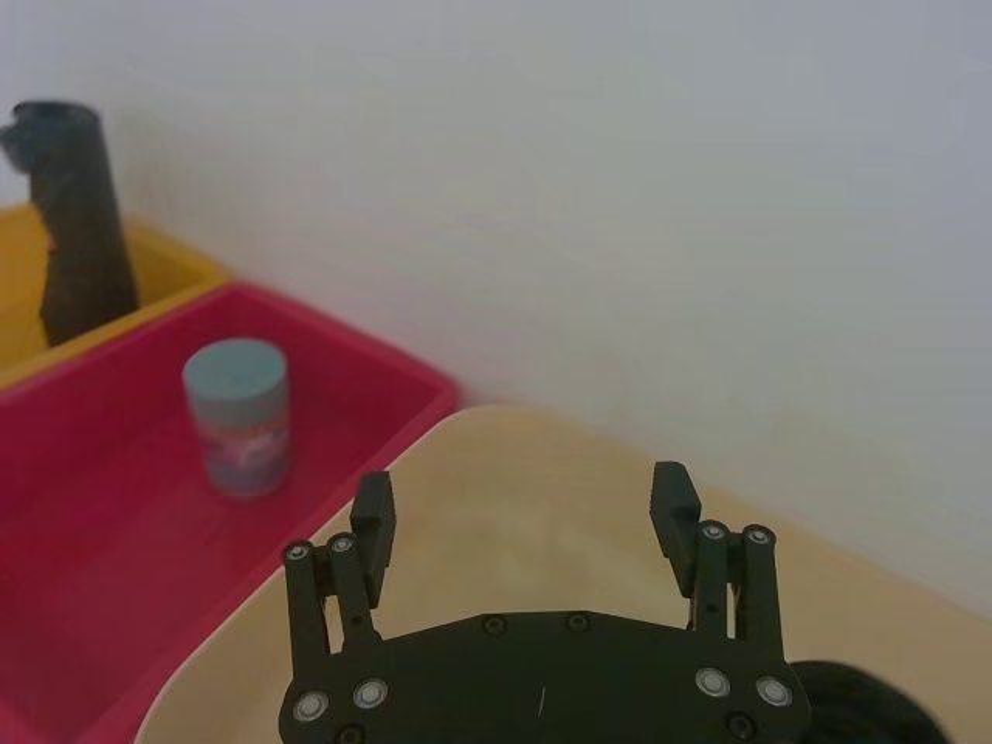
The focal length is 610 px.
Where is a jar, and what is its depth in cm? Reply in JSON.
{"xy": [237, 416], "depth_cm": 29.9}
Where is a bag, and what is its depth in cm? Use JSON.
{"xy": [70, 217], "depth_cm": 34.3}
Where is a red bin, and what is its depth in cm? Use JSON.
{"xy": [93, 560], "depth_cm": 29.9}
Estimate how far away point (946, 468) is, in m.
0.253
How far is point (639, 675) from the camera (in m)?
0.105
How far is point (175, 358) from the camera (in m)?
0.363
